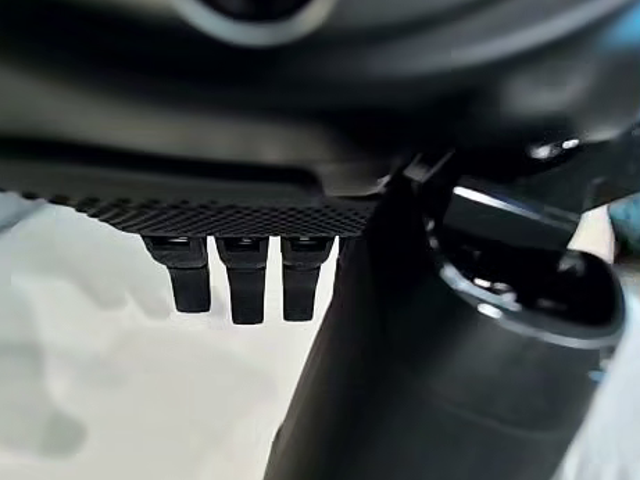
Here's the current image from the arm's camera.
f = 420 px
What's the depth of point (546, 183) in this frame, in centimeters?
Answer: 6.2 cm.
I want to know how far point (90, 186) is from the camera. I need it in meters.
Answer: 0.061 m.
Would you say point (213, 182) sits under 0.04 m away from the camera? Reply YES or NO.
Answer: NO.
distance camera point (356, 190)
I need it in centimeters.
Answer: 6.8 cm.
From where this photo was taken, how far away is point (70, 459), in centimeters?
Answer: 17.2 cm.
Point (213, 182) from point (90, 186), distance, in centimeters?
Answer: 1.8 cm.
